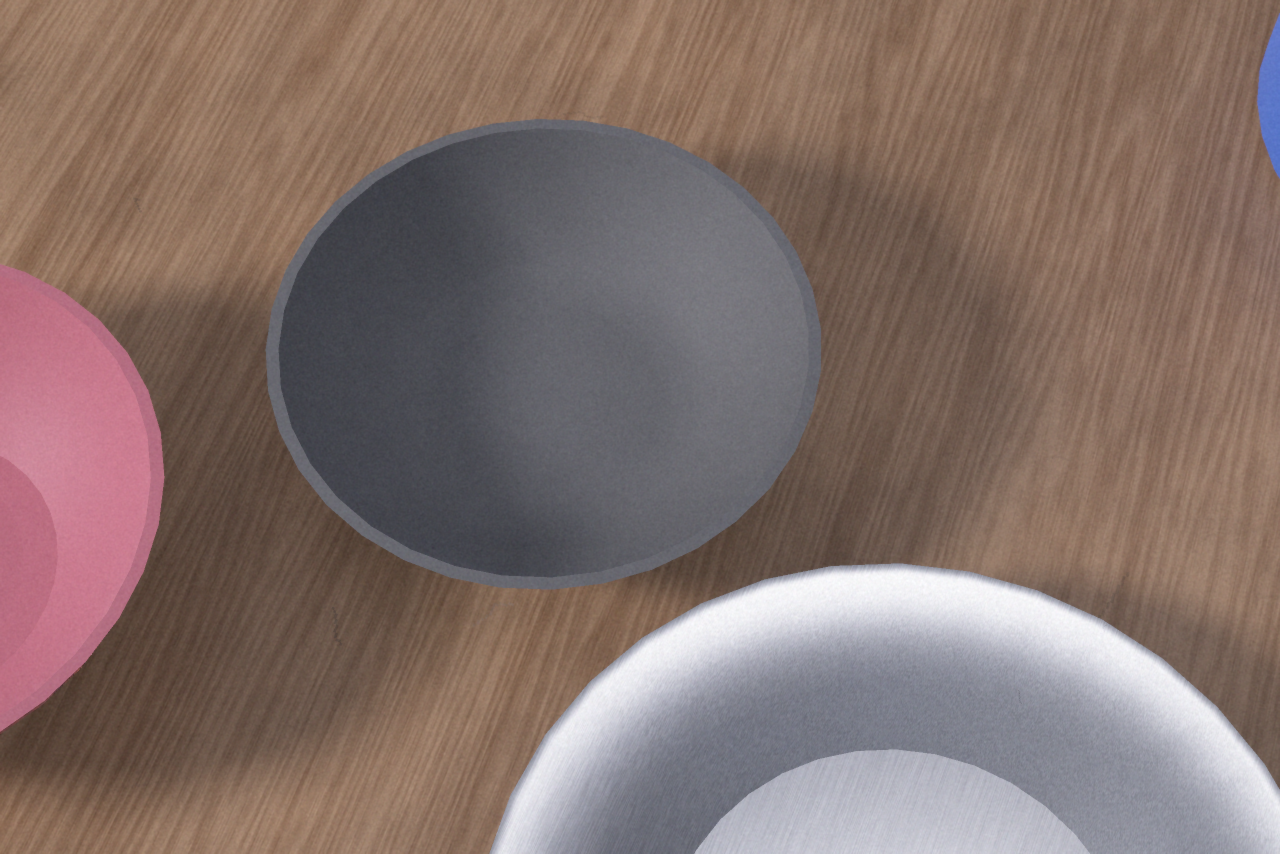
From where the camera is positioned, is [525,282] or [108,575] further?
[525,282]

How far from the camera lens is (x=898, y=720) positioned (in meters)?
0.496

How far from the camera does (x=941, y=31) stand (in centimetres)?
60.6

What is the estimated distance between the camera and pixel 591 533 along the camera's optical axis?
1.705ft

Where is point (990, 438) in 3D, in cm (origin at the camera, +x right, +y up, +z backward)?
(8.6, -0.3, -54.1)

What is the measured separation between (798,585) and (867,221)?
11.9cm

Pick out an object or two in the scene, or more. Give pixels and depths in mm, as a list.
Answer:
- bowl (543, 354): 548 mm

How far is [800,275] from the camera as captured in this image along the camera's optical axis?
0.526 metres

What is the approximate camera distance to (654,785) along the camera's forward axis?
0.484 meters

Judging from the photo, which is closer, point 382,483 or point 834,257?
point 382,483

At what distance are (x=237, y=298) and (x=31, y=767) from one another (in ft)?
0.432

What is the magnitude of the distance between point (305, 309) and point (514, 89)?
10.4 cm

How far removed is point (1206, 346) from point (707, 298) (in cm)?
12.7

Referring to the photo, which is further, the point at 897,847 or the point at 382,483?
the point at 382,483

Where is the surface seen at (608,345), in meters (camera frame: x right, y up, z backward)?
(-0.008, 0.020, -0.549)

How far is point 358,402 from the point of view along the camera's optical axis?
1.746 ft

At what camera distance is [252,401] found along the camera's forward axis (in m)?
0.545

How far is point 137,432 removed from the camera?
19.73 inches
